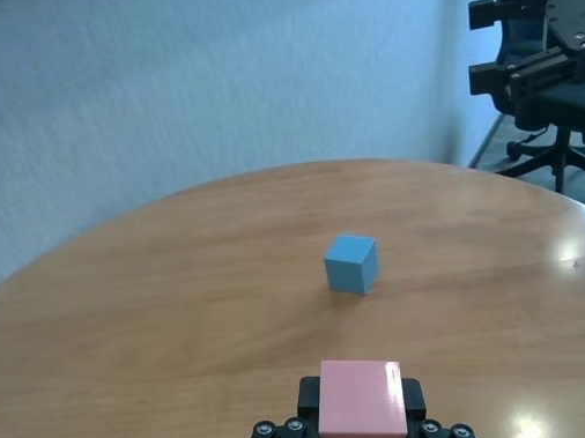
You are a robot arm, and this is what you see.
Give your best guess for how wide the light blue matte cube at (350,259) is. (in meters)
That'd be about 0.041 meters.
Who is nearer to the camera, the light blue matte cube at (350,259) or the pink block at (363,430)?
The pink block is nearer.
